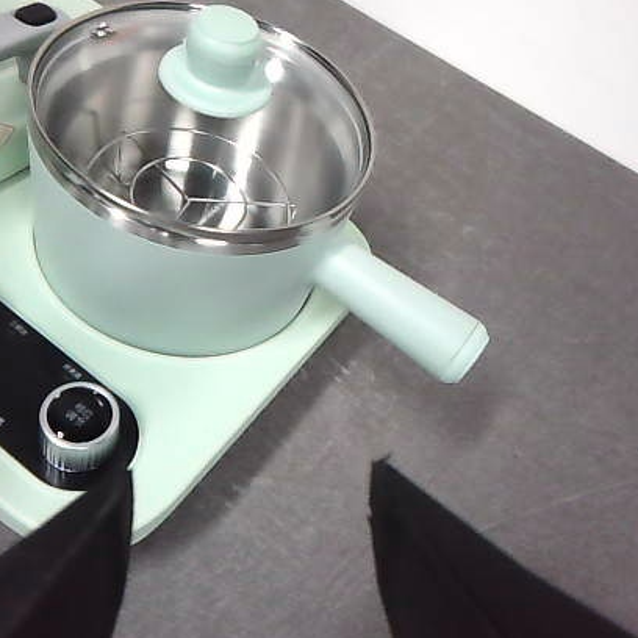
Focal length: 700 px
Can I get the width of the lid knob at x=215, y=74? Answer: 1.7 in
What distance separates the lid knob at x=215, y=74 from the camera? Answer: 11.4 in
